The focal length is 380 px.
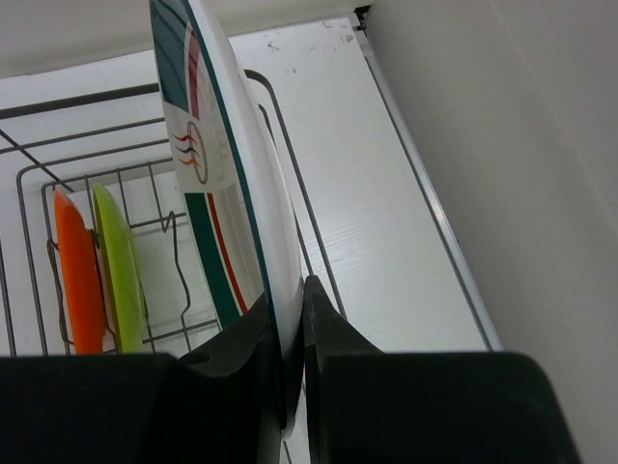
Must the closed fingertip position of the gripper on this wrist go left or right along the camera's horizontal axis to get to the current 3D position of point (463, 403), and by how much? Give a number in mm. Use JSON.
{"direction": "right", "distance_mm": 18}

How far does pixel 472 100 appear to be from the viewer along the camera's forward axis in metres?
0.395

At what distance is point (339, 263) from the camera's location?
406mm

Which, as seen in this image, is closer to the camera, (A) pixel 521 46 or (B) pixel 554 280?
(A) pixel 521 46

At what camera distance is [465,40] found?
1.246ft

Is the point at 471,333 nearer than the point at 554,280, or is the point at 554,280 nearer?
the point at 554,280

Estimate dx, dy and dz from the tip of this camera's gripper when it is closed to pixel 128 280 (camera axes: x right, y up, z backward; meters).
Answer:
(-0.112, -0.010, -0.095)

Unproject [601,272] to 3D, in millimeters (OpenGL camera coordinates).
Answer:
(245, -31, -318)

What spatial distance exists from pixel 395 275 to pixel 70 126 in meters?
0.381

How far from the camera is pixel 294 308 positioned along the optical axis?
0.349ft

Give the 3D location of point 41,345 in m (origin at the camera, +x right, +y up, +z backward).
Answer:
(-0.249, -0.102, -0.348)

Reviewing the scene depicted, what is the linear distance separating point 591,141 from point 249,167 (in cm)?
30.5

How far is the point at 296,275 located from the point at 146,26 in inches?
16.61

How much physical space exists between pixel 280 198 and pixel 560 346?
39.5 centimetres

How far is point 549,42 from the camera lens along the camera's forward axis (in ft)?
0.982

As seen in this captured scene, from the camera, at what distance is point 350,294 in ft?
1.312

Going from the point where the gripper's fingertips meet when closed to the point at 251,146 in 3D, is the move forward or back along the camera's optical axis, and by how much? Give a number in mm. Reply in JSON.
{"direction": "back", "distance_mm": 43}

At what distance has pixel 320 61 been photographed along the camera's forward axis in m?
0.464

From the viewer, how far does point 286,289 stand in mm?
105

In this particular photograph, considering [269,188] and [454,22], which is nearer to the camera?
[269,188]

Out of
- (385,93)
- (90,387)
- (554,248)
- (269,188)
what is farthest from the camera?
(385,93)

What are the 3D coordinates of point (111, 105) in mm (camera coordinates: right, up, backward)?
(-217, 140, -411)

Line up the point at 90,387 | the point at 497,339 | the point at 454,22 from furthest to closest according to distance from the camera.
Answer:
the point at 497,339
the point at 454,22
the point at 90,387

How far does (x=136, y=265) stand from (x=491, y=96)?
354 millimetres

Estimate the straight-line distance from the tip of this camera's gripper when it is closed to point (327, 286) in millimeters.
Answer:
252

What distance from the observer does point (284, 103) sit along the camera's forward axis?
44.3 cm

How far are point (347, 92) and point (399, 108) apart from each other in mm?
79
